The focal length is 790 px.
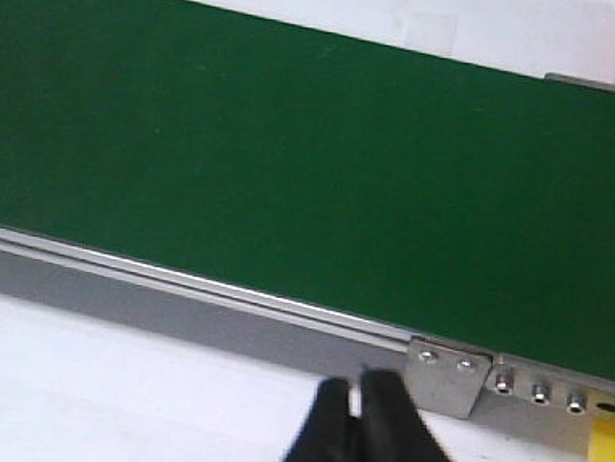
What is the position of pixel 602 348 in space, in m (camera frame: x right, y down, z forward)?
(0.116, 0.046, 0.307)

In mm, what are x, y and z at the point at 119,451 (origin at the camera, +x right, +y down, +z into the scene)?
(-83, 97, 359)

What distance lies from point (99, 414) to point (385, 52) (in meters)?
0.218

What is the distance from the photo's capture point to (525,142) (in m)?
0.361

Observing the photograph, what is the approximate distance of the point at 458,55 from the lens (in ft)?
1.581

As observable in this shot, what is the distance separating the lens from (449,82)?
38.0cm

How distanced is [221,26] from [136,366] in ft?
0.561

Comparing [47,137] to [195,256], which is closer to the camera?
[195,256]

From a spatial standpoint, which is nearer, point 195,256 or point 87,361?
point 195,256

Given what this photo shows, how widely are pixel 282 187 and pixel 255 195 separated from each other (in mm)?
13

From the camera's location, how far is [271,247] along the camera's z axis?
1.092ft

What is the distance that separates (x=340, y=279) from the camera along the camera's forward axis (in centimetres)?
32.4

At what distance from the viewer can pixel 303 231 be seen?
1.104 ft

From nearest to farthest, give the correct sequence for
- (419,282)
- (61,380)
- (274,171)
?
1. (419,282)
2. (274,171)
3. (61,380)

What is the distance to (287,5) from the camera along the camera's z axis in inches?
19.91

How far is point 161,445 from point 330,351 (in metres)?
0.088

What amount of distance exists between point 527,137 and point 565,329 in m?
0.097

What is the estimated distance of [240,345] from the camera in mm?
386

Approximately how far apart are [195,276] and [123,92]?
0.347ft

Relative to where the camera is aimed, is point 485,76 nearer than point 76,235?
No

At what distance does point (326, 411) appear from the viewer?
100 millimetres

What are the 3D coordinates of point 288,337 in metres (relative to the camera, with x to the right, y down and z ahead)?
(-0.009, 0.052, 0.388)

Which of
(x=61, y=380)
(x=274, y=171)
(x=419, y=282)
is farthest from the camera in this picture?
(x=61, y=380)
